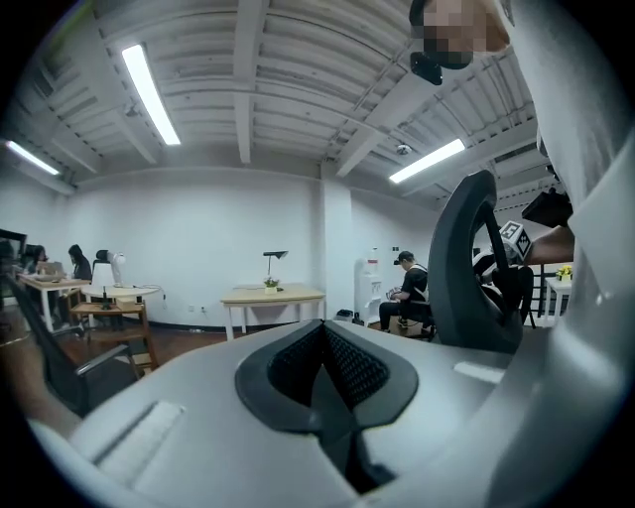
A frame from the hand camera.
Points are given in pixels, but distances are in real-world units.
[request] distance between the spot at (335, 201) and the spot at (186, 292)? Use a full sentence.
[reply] In the real scene, the spot at (335, 201) and the spot at (186, 292) are separated by 270 cm, point to point.
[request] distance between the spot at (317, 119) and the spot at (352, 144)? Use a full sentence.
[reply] In the real scene, the spot at (317, 119) and the spot at (352, 144) are separated by 60 cm, point to point.
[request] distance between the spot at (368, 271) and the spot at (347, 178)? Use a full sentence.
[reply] In the real scene, the spot at (368, 271) and the spot at (347, 178) are separated by 172 cm, point to point.
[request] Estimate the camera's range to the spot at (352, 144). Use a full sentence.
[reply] Along the camera's viewing axis, the spot at (352, 144) is 190 cm out.
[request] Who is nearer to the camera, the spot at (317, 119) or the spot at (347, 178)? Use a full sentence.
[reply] Between the spot at (317, 119) and the spot at (347, 178), the one that comes first in depth is the spot at (317, 119).
